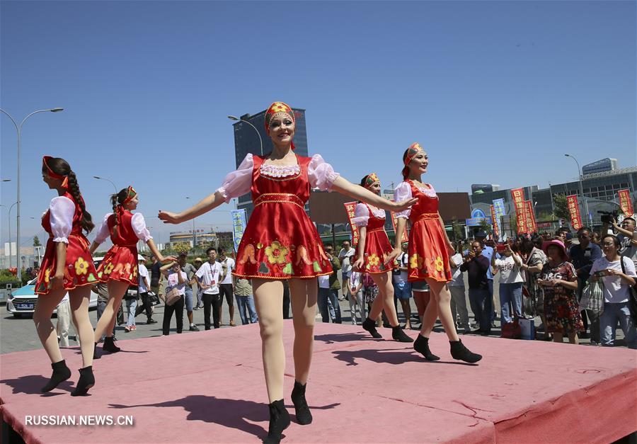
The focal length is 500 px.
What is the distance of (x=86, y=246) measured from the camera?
16.8 feet

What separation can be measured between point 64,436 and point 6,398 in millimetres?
1718

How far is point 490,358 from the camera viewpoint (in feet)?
16.5

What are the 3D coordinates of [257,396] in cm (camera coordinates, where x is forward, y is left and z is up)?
(402, 49, -140)

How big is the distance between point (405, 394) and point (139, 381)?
2.58 m

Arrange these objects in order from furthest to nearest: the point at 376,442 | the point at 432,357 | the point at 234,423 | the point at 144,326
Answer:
the point at 144,326, the point at 432,357, the point at 234,423, the point at 376,442

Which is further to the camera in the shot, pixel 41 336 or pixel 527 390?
pixel 41 336

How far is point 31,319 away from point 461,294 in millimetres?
16814

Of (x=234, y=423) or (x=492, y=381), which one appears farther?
(x=492, y=381)

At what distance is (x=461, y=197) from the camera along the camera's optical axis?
190ft

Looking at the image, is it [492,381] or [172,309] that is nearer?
[492,381]

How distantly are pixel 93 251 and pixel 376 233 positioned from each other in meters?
3.67

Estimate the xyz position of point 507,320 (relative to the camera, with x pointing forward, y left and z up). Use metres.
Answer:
(9.50, -3.59, -1.87)

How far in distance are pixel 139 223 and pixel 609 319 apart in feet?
21.9

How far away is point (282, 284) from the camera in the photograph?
348 cm

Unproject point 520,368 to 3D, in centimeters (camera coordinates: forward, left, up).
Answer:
(449, -182, -132)

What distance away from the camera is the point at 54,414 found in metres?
3.69

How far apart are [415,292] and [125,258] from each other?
255 inches

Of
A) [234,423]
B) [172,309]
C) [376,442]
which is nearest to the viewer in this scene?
[376,442]

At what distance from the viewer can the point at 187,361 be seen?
5.77 meters

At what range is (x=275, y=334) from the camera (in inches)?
128

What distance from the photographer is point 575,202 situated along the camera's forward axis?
31859mm

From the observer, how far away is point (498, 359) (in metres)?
4.95
